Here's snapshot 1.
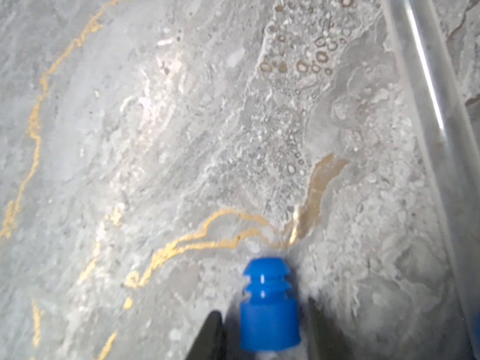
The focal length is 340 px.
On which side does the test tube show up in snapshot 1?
right
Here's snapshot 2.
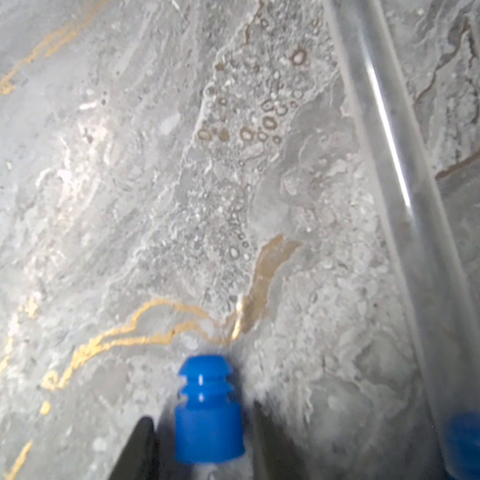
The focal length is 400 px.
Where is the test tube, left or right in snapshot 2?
right
